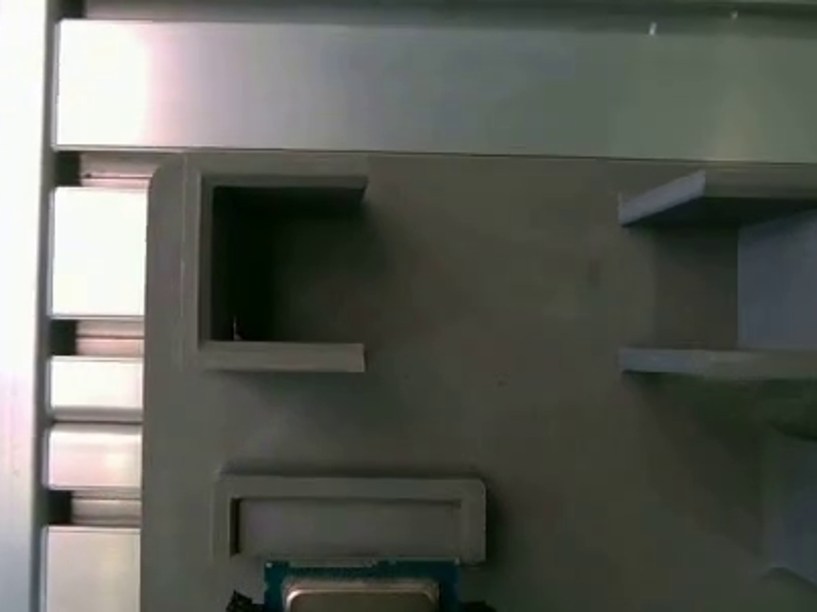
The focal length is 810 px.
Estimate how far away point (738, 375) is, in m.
0.144
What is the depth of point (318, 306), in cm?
18.2
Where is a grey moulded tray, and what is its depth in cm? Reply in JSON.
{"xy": [783, 236], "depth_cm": 16.5}
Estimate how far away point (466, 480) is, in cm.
17.1
